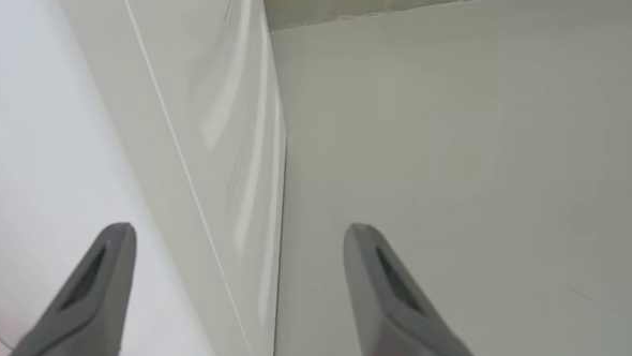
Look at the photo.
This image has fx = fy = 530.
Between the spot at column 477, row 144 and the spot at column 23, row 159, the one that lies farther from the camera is the spot at column 477, row 144.
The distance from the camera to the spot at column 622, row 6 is 85 cm.
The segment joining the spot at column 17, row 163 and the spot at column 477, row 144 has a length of 58 cm.
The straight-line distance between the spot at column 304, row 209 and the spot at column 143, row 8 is 43 cm.
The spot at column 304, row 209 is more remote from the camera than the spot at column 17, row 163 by 44 cm.
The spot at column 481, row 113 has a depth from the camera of 72 cm.
